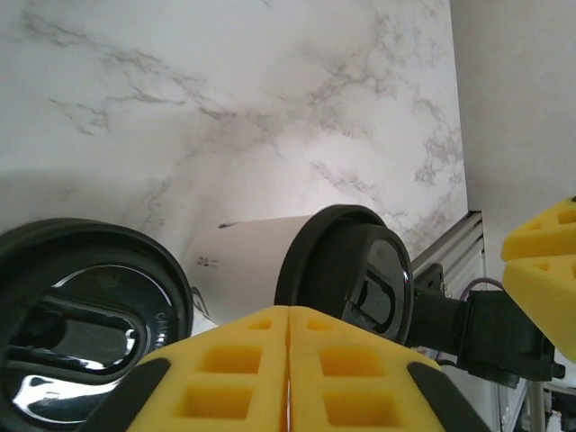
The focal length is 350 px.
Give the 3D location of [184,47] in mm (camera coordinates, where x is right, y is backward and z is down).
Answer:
(-65, -220, -105)

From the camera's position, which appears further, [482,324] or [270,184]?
[482,324]

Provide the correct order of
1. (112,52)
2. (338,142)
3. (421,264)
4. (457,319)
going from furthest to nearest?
(421,264)
(457,319)
(338,142)
(112,52)

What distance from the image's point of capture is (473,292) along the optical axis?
1.233 ft

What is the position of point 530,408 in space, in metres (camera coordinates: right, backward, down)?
(0.699, -1.002, 0.556)

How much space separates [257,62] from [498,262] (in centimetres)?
60.4

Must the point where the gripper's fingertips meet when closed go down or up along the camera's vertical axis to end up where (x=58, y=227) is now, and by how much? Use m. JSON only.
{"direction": "up", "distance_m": 0.025}

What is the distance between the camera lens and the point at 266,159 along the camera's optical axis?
0.890 feet

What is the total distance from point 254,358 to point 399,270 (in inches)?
4.46

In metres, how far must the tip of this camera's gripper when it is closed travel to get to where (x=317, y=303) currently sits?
0.038

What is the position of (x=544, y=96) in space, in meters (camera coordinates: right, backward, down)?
(0.395, -0.534, -0.180)

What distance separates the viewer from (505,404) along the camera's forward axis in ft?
2.621

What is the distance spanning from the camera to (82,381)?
0.128m

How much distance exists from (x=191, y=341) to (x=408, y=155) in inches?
16.32

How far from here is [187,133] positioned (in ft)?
0.734

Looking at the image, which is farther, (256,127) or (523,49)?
(523,49)

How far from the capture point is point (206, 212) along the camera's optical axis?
9.26 inches

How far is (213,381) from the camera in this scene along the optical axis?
0.058 m

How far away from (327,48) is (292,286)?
0.262 m

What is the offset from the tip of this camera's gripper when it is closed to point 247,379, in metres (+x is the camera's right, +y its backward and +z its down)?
(-0.007, 0.036, -0.002)

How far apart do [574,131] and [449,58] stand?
0.217 m

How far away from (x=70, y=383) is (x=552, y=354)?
1.228 feet

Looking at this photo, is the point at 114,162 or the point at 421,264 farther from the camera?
the point at 421,264

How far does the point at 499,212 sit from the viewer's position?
625mm

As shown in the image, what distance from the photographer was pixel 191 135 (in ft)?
0.741

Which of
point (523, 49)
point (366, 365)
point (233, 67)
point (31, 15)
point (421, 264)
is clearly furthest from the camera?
point (523, 49)

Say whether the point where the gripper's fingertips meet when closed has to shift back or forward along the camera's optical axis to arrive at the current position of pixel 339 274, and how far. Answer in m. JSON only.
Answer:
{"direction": "forward", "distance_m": 0.040}
